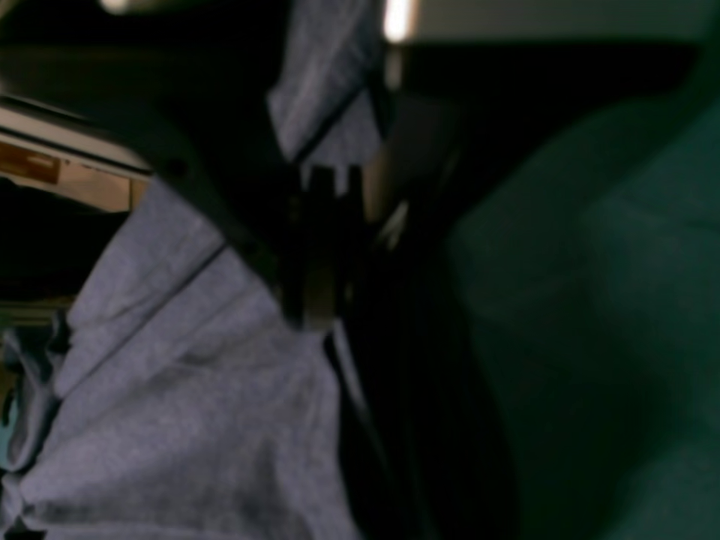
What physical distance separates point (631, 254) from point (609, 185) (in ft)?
0.053

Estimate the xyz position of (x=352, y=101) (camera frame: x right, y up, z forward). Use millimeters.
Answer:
(-3, 65, 151)

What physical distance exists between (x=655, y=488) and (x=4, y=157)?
7.237 feet

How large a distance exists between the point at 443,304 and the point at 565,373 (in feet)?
0.098

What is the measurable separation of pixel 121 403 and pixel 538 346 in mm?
273

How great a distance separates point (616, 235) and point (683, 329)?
0.070ft

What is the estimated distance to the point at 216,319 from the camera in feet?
0.654

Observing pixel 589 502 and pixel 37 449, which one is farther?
pixel 37 449

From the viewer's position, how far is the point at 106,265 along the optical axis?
322 mm

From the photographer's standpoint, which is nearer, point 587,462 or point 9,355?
point 587,462

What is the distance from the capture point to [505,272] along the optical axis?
0.105 metres

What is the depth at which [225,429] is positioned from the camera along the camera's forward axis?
0.166 m

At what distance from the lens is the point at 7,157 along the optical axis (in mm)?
1587

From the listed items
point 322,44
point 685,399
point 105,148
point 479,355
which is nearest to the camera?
point 685,399

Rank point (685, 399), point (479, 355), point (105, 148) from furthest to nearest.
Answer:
point (105, 148)
point (479, 355)
point (685, 399)

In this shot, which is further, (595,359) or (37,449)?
(37,449)

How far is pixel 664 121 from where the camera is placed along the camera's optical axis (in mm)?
86

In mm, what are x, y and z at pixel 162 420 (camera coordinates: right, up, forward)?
(-109, -83, 212)

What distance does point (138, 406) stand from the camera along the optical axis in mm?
240

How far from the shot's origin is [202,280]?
21.9 centimetres

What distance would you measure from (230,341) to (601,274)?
0.495 feet

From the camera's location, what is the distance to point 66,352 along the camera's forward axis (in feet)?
1.227

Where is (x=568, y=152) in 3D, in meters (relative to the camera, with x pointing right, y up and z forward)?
(0.048, 0.027, 0.097)
